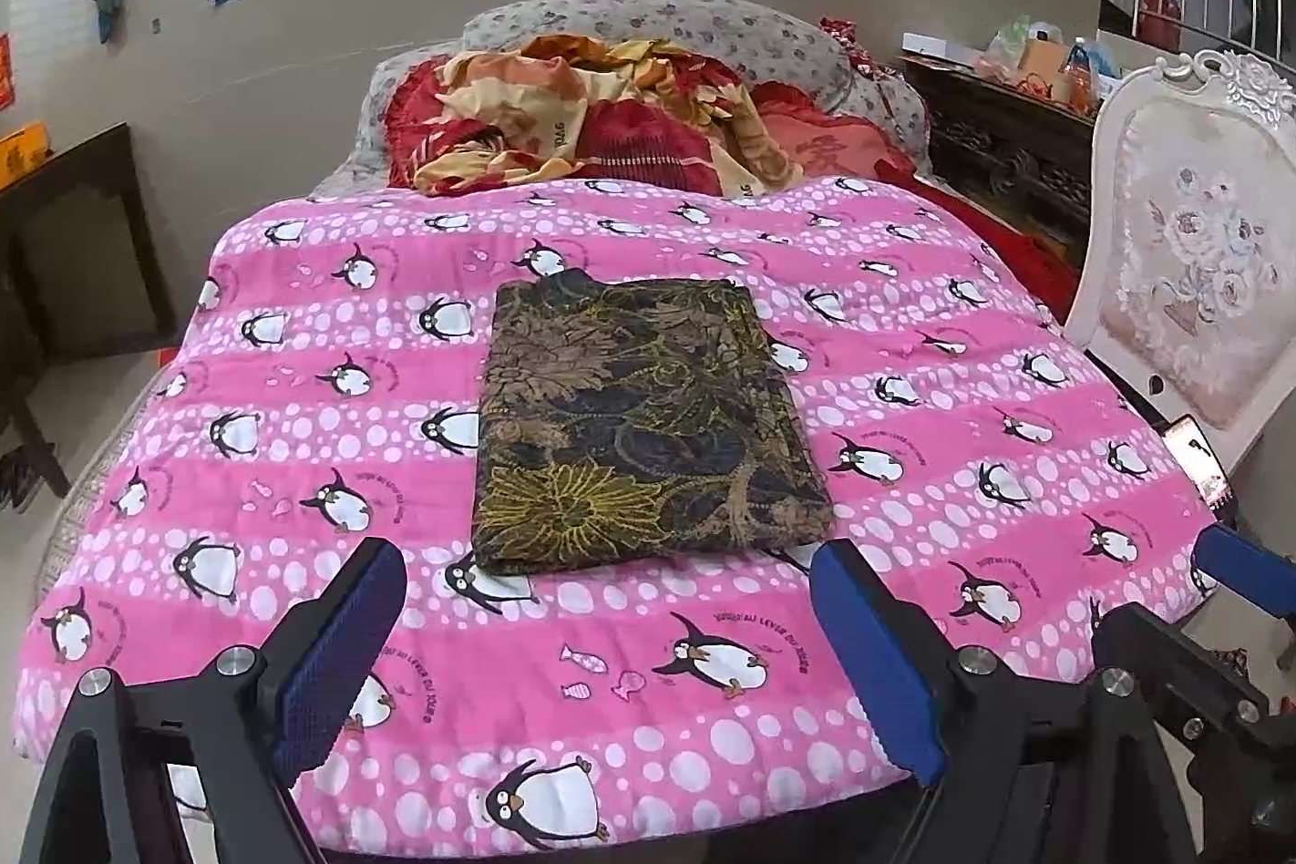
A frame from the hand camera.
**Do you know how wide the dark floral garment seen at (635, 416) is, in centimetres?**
Maybe 23.1 cm.

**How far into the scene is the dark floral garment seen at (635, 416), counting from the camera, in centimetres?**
Roughly 38.4 cm from the viewpoint.

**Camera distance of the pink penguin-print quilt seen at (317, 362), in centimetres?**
It's roughly 45.5 cm from the lens.

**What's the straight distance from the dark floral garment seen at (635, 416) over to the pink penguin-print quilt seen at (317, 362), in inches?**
Best guess: 11.5 in.

